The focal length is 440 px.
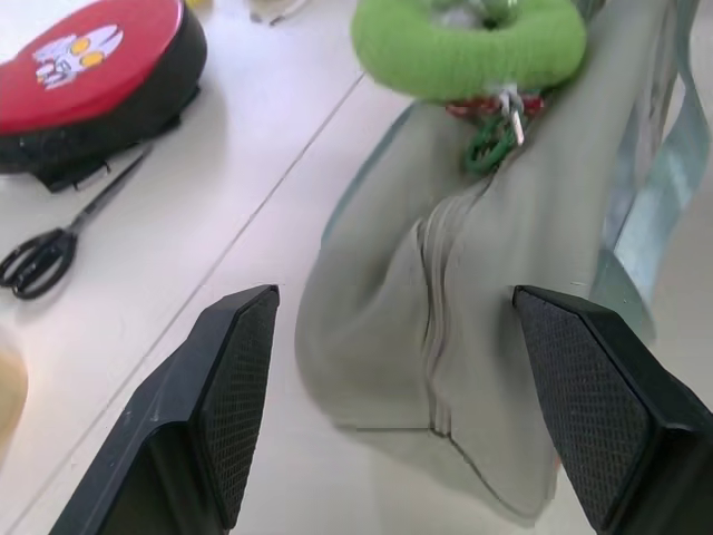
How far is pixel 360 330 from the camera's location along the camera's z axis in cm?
11.9

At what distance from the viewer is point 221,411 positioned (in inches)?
2.57

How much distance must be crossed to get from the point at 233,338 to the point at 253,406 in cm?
1.6

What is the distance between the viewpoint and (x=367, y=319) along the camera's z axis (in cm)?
11.8

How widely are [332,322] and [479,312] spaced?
39 millimetres

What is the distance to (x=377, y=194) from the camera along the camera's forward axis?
0.130 m

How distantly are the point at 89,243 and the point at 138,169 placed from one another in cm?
8.1

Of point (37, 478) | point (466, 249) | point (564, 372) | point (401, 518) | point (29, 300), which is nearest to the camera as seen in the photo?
point (564, 372)

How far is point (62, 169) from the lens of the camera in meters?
0.392

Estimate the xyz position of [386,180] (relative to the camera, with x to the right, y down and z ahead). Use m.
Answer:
(0.009, -0.027, 0.133)

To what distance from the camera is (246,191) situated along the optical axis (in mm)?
353

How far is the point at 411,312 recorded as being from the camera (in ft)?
0.368

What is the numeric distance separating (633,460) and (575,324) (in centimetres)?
2.3

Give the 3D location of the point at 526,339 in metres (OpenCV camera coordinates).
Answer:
(0.038, 0.016, 0.099)

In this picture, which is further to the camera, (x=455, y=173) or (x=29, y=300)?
(x=29, y=300)

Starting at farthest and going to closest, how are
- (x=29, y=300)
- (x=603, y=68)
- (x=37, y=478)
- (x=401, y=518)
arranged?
(x=29, y=300)
(x=37, y=478)
(x=401, y=518)
(x=603, y=68)

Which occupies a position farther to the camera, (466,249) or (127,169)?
(127,169)

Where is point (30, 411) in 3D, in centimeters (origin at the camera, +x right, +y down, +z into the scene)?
(-21.7, 9.5, 29.0)

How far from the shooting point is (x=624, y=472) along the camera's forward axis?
0.064 meters

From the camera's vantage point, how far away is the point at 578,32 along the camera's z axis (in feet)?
0.440

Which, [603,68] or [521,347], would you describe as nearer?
[521,347]

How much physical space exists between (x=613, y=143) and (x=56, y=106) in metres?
0.405

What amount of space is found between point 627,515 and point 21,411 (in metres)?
0.353
